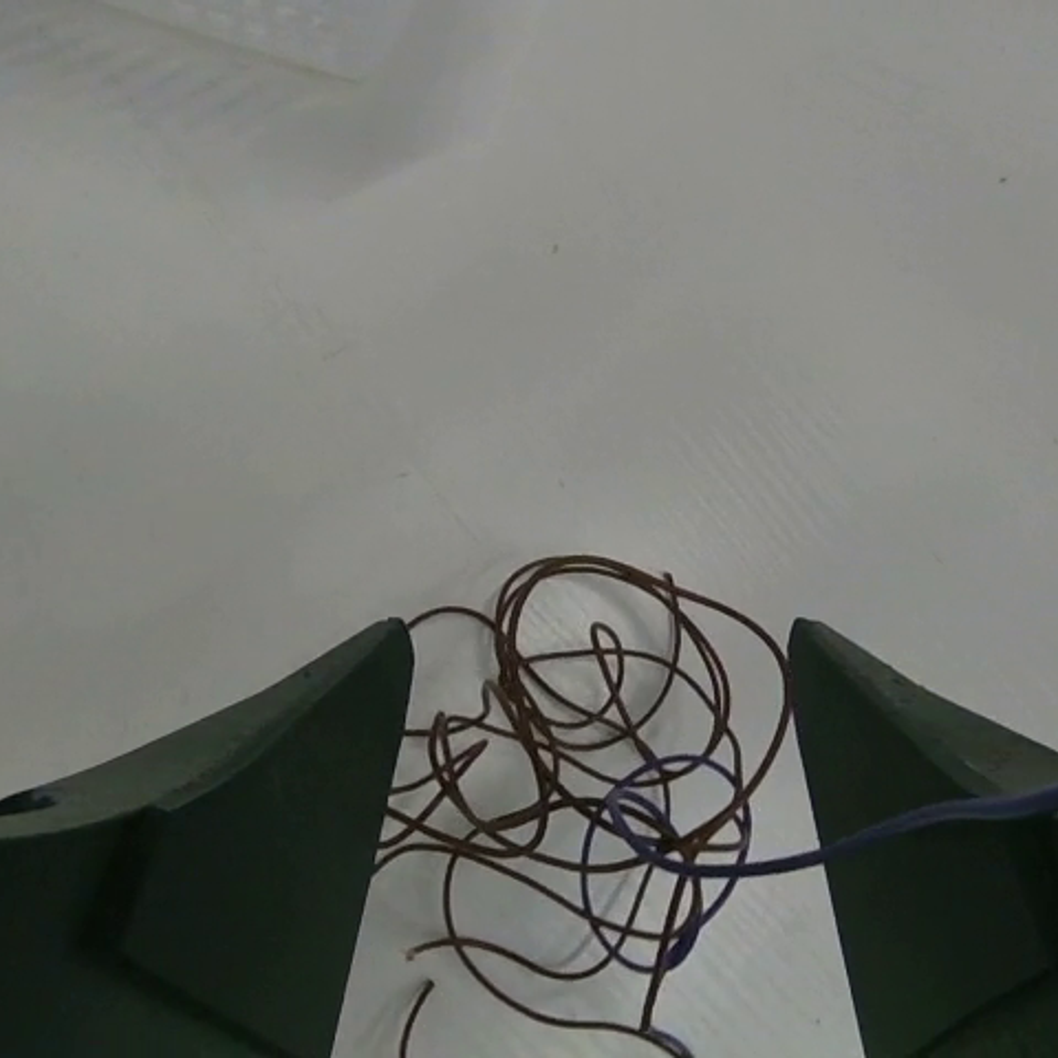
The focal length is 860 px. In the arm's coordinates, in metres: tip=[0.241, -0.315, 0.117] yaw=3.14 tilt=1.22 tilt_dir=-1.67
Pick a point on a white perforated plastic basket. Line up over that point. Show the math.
White perforated plastic basket: pixel (338, 38)
Spot straight below the gripper: (469, 719)
Gap right in the image ≈ -0.054 m
Gap up in the image ≈ 0.223 m
Image right, in the arm's axes = (cos(yaw), sin(yaw)) = (cos(3.14), sin(3.14)) = (-1.000, 0.002)
Image up, in the arm's axes = (-sin(yaw), cos(yaw)) = (-0.002, -1.000)
Move = gap right × image right + gap up × image up = -0.054 × (-1.000, 0.002) + 0.223 × (-0.002, -1.000) = (0.054, -0.223) m
New position = tip + move = (0.241, -0.315) + (0.054, -0.223) = (0.295, -0.538) m
Length of the move = √(0.054² + (-0.223)²) = 0.229 m
Already lined up (within 0.02 m)? 0.229 ≥ 0.02, so no
